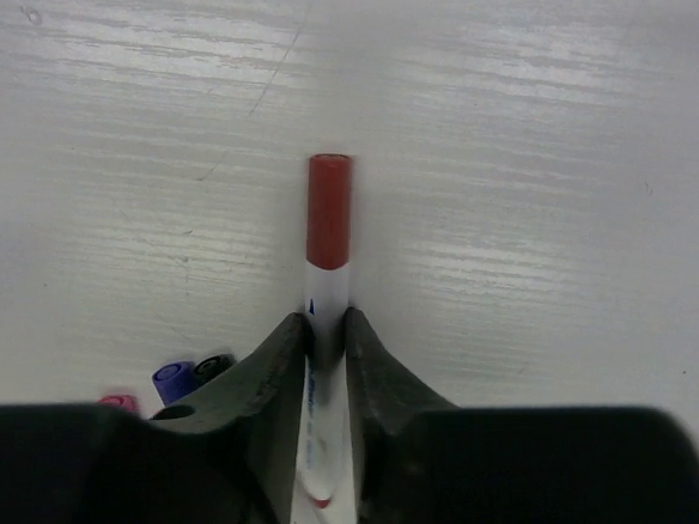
[request] How far into the scene is pixel (411, 187), counting from the camera in cm? Answer in JSON.
[reply] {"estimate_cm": 13.4}
[request] Pixel (29, 366) nearer to the lens than pixel (50, 44)? Answer in JSON.
[reply] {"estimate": false}
[request] Checking: how far is pixel (462, 164) from my camera right now in cm? Answer in JSON.
[reply] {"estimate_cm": 13.1}
[request] From this vantage point, how far off is pixel (603, 89) in cm? Answer in JSON.
[reply] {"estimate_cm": 12.4}
